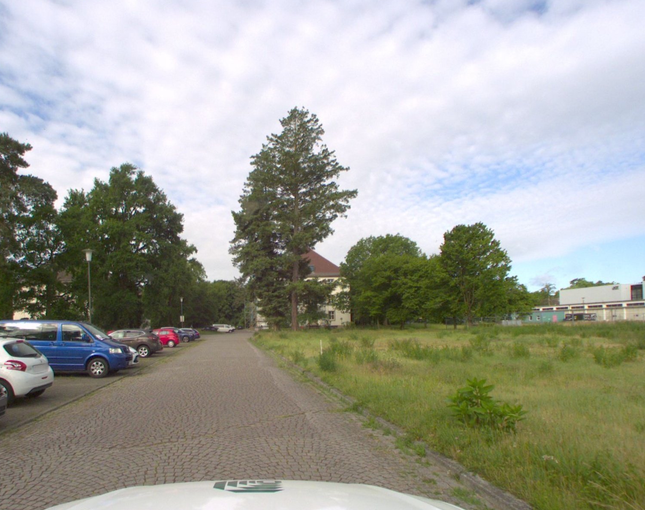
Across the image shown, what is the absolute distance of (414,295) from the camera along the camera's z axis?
185 ft

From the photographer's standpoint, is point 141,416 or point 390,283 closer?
point 141,416

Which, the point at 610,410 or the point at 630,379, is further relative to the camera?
the point at 630,379

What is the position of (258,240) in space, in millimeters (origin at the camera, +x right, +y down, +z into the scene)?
(-8925, -1866, 56177)

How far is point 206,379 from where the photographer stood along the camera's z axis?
11055mm

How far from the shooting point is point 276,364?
16672 mm

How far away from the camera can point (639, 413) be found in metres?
6.99

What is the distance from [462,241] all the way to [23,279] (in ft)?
155

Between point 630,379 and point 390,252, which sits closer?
point 630,379

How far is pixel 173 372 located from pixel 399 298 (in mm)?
51974

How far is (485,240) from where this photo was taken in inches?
1838

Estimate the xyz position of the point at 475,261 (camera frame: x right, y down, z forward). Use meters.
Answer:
(14.69, 0.91, 45.73)

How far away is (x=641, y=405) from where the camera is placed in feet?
23.8

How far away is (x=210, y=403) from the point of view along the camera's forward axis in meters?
7.49

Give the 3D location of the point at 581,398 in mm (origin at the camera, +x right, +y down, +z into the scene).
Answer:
(4260, 2437, 7700)

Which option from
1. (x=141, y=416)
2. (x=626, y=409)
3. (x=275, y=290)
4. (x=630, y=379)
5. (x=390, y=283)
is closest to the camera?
(x=141, y=416)

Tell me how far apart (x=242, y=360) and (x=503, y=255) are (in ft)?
119

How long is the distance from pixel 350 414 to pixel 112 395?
564 centimetres

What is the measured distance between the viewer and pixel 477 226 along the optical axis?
48.6m

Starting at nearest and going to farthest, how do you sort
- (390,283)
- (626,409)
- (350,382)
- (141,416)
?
(141,416) < (626,409) < (350,382) < (390,283)

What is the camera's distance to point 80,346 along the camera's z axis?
40.5 ft

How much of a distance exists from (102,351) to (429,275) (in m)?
45.3

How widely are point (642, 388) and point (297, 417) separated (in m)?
7.08
